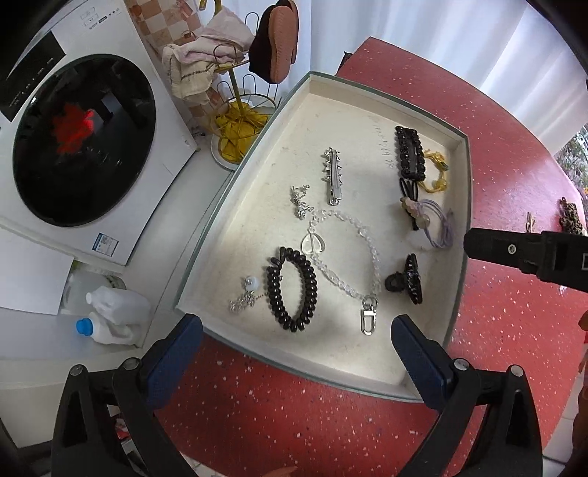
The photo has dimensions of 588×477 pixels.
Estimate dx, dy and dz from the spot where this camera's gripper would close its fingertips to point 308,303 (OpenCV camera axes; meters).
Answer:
(0.010, 0.006, 0.042)

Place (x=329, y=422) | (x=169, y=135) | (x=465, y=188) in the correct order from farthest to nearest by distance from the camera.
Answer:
(x=169, y=135), (x=465, y=188), (x=329, y=422)

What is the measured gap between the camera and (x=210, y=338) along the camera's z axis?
0.577 ft

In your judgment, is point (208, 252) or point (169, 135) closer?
point (208, 252)

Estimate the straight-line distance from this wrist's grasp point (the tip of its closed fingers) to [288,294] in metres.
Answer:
0.050

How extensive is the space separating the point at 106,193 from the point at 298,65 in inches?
28.71

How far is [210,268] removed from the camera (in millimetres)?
182

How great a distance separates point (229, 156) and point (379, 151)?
762 mm

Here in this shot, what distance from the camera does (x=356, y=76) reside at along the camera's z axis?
257 mm

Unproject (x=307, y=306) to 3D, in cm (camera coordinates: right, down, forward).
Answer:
(0.8, 4.3, 17.2)

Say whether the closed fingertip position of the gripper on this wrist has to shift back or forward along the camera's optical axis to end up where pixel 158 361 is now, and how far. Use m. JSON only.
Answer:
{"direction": "back", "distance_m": 0.065}

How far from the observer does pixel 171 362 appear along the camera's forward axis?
7.2cm

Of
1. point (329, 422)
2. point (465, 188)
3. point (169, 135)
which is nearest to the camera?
point (329, 422)

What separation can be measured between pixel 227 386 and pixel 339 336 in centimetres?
10.7

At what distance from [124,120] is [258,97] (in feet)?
1.836

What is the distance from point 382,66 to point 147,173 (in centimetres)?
76.4

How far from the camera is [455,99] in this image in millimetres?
257

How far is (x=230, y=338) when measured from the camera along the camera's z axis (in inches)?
5.99

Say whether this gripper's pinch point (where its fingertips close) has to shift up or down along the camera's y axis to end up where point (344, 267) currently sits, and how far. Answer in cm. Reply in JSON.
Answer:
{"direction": "up", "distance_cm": 2.1}

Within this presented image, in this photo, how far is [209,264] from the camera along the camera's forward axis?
0.179 metres

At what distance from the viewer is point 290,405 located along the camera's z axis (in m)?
0.161

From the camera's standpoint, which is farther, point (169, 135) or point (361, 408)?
point (169, 135)

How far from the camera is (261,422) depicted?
15.6 cm

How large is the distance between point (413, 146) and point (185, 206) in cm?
82.5

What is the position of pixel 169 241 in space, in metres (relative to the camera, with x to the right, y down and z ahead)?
(-0.487, -0.035, 0.774)

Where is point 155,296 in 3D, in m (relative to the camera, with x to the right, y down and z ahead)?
(-0.532, 0.172, 0.727)
